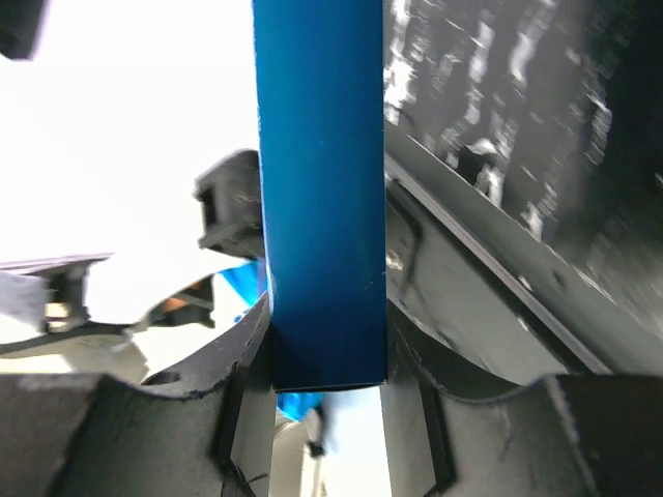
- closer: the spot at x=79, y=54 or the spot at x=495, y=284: the spot at x=495, y=284
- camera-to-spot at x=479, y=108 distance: 0.237 m
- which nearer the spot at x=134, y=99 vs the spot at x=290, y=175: the spot at x=290, y=175
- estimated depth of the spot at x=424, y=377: 0.077 m
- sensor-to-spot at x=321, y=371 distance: 0.113 m
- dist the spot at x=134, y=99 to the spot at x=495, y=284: 0.537 m
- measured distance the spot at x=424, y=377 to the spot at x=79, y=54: 0.610 m
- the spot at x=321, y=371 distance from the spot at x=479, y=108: 0.193 m
